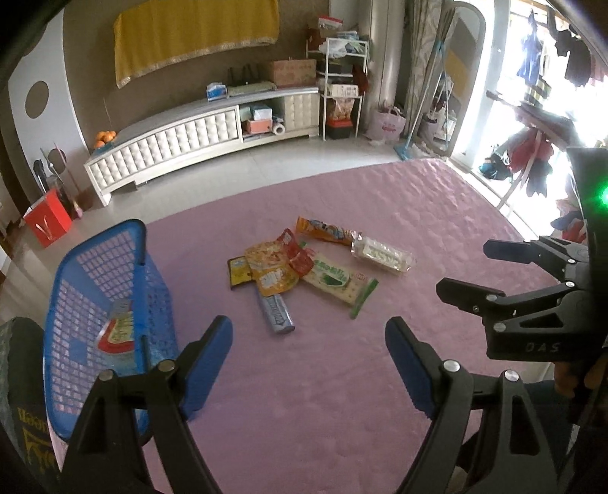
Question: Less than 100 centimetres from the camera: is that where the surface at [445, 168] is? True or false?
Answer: true

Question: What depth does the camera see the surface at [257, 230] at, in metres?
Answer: It's 0.39 metres away.

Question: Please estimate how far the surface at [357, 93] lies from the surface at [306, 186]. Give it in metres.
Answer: Looks like 1.39 metres.

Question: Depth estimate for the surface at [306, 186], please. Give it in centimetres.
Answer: Close to 48 centimetres.

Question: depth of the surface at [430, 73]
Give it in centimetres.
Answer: It's about 123 centimetres away.

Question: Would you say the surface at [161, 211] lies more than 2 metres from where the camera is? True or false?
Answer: false

